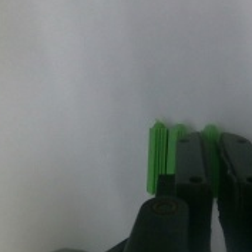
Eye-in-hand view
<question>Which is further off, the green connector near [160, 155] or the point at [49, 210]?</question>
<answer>point at [49, 210]</answer>
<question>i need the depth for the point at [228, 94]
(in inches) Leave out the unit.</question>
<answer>4.2</answer>
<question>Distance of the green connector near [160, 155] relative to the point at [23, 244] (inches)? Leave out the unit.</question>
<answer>3.2</answer>
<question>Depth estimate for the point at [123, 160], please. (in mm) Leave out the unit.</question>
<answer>122</answer>
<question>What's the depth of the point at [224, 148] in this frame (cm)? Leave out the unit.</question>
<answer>8.4</answer>
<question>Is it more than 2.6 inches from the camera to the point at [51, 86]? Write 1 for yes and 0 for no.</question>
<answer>1</answer>
